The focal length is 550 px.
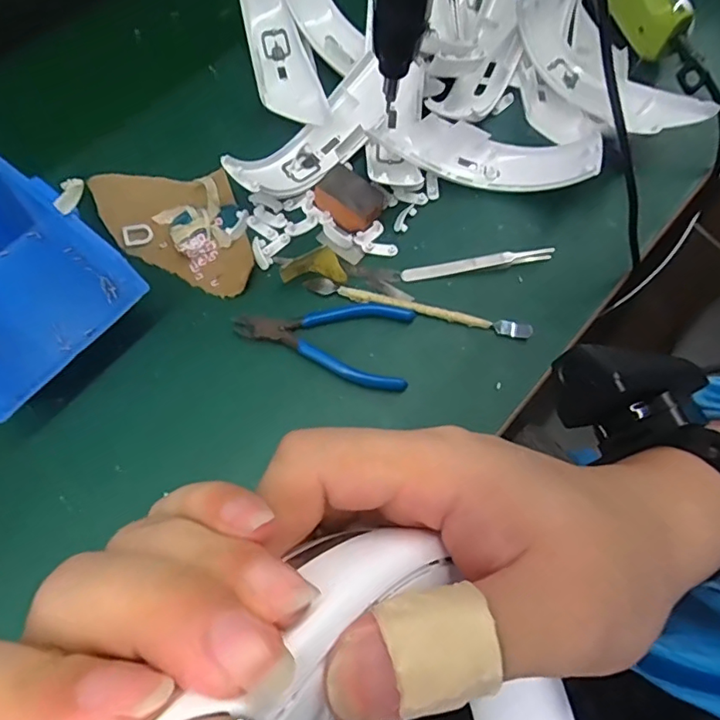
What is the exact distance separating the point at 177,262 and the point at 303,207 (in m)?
0.10

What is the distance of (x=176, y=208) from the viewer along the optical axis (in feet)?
1.35

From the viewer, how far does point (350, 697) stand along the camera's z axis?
11.1cm

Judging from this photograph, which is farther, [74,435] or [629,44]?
[629,44]

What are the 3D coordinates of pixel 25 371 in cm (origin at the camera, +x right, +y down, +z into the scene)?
(-21.7, 0.8, 35.5)

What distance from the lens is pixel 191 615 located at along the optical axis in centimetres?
10.2

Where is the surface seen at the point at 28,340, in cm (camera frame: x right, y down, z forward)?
(-22.3, -1.3, 36.8)

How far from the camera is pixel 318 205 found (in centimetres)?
42.1

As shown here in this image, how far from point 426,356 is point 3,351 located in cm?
28.5

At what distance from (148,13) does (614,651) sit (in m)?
0.60

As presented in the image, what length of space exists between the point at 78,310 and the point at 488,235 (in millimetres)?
306

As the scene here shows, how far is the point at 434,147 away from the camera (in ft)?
1.44

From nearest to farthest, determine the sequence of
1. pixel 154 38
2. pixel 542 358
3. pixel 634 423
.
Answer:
1. pixel 634 423
2. pixel 542 358
3. pixel 154 38

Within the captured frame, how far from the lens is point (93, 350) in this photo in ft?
1.20

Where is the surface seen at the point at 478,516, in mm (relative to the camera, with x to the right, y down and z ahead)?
(33, 43, 151)

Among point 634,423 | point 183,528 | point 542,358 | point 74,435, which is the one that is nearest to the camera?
point 183,528

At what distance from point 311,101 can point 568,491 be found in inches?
15.13

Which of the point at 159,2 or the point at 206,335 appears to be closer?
the point at 206,335

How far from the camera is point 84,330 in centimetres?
37.4

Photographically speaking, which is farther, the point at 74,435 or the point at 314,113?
the point at 314,113

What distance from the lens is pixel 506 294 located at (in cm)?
40.8

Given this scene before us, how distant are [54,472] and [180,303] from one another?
13.6 cm

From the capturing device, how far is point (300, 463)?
0.15 m
